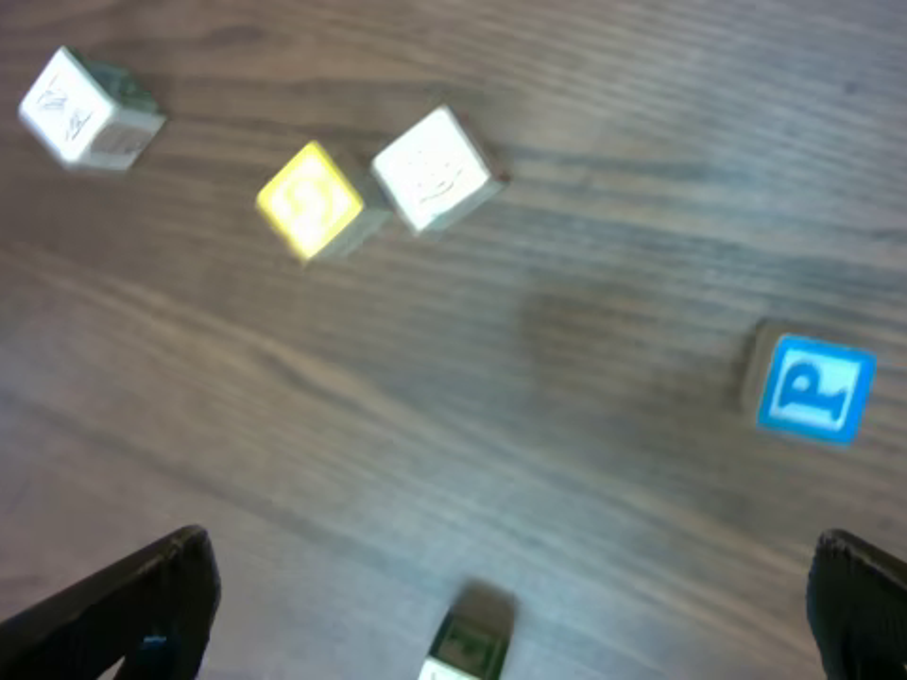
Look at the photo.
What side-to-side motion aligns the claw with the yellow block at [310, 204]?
6.9 centimetres left
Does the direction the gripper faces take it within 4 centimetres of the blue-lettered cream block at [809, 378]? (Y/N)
N
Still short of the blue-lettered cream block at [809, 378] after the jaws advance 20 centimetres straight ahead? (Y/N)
N
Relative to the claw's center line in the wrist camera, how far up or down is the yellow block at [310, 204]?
2.5 centimetres up
